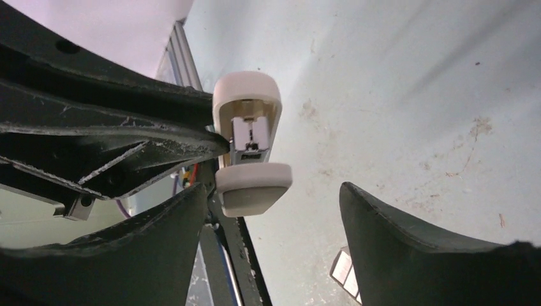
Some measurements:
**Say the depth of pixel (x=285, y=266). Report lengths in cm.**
29.7 cm.

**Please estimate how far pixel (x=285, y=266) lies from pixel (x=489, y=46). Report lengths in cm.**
25.8 cm

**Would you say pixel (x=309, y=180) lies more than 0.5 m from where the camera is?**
no

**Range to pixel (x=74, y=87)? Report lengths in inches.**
The depth is 4.9 in.

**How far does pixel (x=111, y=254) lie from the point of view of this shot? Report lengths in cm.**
Approximately 6.3 cm.

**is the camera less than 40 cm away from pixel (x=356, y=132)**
yes

